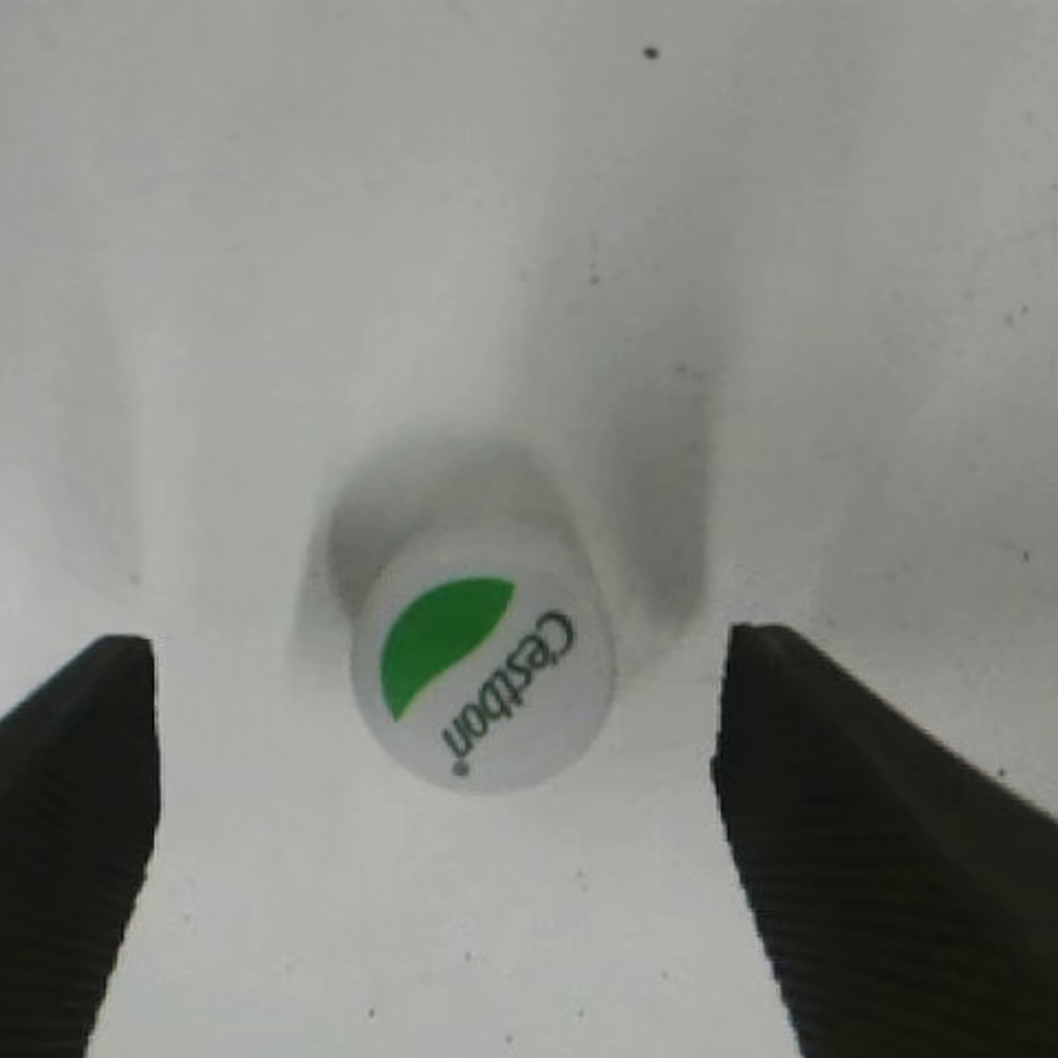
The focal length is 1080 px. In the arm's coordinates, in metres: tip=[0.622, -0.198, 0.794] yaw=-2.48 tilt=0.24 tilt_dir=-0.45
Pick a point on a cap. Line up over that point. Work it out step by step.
Cap: at (481, 666)
Spot straight below the gripper: (446, 696)
Gap right in the picture ≈ 0.004 m
Gap up in the picture ≈ 0.004 m
Picture right, in the arm's axes = (cos(yaw), sin(yaw)) = (cos(-2.48), sin(-2.48)) = (-0.789, -0.614)
Picture up, in the arm's axes = (-sin(yaw), cos(yaw)) = (0.614, -0.789)
Move = gap right × picture right + gap up × picture up = 0.004 × (-0.789, -0.614) + 0.004 × (0.614, -0.789) = (-0.001, -0.006) m
Target = tip + move = (0.622, -0.198) + (-0.001, -0.006) = (0.621, -0.204) m
Distance to move = √((-0.001)² + (-0.006)²) = 0.006 m
Lined up before moving (within 0.02 m)? 0.006 < 0.02, so yes
